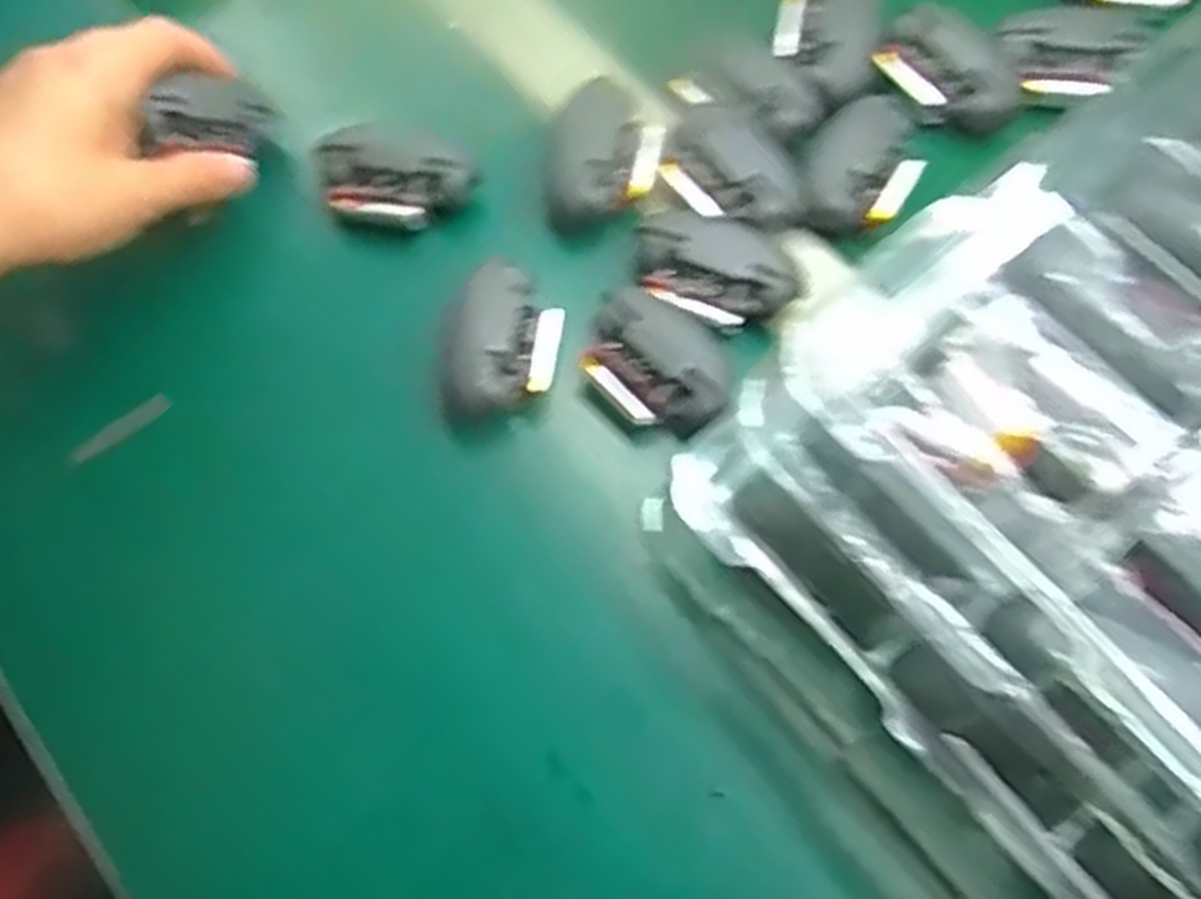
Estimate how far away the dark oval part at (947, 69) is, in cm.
44.4
